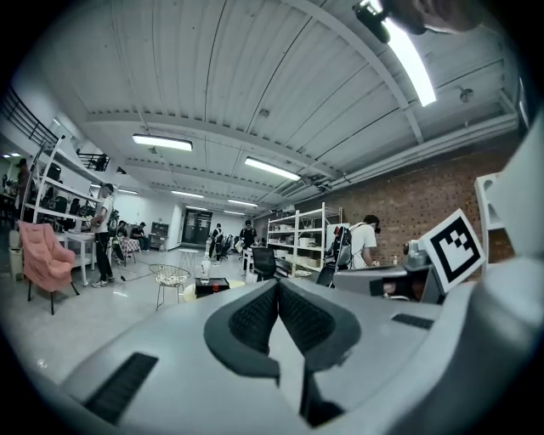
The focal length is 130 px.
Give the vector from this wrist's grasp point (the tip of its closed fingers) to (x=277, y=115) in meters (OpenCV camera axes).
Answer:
(0.042, -1.599, 1.549)

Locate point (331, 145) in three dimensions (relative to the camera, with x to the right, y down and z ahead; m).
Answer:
(1.088, -1.356, 2.163)

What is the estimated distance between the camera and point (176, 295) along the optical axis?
1.777m

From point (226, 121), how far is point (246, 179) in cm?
220.7

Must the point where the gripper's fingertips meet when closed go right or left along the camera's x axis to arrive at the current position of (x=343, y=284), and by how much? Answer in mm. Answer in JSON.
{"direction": "right", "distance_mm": 92}

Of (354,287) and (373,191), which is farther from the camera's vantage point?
(373,191)

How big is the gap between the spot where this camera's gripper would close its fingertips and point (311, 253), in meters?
3.785

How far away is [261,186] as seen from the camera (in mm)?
4245

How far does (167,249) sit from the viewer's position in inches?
180.19

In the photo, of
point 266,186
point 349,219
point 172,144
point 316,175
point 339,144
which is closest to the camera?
point 172,144

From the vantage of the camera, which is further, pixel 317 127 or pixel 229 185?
pixel 229 185

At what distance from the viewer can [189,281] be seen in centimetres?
246.2

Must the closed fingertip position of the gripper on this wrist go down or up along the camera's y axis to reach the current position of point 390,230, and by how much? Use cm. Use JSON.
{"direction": "down", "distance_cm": 21.2}

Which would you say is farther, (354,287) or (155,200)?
(155,200)

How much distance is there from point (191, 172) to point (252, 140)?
244.8cm

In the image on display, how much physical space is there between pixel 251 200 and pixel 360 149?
4563 millimetres

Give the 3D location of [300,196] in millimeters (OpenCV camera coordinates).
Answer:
(895, -671, 4296)

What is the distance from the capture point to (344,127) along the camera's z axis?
5.569 ft

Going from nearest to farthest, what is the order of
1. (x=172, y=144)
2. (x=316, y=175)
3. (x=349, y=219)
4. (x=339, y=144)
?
(x=172, y=144) → (x=339, y=144) → (x=349, y=219) → (x=316, y=175)

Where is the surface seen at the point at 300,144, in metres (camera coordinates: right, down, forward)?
(0.501, -1.386, 2.241)

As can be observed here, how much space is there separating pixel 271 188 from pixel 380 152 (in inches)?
129.72

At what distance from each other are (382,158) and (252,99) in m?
2.789

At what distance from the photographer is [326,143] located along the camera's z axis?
2119 mm

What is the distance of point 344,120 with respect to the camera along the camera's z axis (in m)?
1.558

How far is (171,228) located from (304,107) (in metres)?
6.269

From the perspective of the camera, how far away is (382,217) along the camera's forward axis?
205.0 cm

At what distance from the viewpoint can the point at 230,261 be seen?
5.451 m
